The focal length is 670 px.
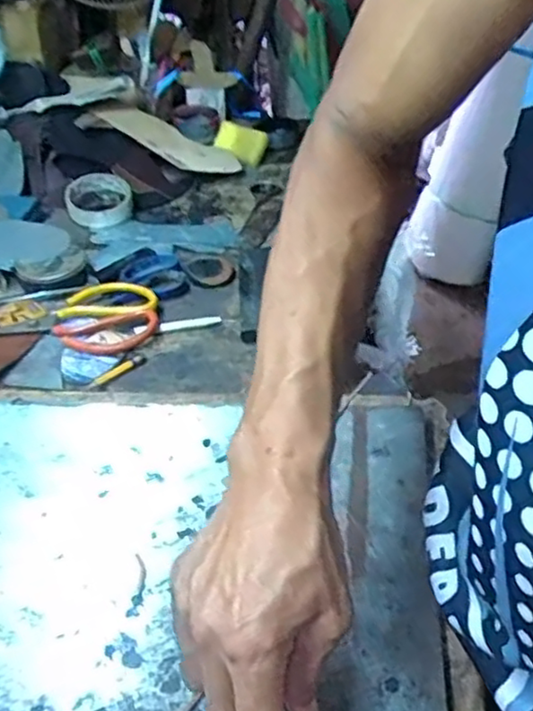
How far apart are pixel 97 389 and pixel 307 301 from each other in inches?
11.16

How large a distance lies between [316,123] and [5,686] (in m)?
0.37

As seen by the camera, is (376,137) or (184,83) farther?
(184,83)

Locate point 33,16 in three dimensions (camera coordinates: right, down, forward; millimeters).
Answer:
(-385, -560, 1080)

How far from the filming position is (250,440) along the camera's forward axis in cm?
34.5

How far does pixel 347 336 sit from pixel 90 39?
1.04 m

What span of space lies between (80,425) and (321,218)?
0.894 ft

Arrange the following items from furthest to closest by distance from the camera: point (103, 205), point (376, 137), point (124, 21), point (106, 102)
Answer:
1. point (124, 21)
2. point (106, 102)
3. point (103, 205)
4. point (376, 137)

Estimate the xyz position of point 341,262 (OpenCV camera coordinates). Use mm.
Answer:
(42, -52, 369)

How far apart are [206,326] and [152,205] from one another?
311 millimetres

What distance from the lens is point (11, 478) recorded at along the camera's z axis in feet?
1.65

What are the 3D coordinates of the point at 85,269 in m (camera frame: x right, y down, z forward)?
(-0.198, -0.094, 0.729)

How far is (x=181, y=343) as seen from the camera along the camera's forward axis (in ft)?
2.13

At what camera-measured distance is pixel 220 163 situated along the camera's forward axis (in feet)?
3.21

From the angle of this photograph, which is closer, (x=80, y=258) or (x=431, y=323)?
(x=80, y=258)

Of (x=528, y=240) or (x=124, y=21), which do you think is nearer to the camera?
(x=528, y=240)

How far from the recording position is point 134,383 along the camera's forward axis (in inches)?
23.66

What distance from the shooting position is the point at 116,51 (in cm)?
118.5

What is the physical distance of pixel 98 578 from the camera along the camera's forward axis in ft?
1.43

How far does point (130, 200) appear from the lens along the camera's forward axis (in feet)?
2.92

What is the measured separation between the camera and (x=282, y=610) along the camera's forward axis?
305 millimetres

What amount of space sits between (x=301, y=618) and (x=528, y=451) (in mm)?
134

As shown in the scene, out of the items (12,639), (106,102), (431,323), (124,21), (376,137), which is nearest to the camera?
(376,137)
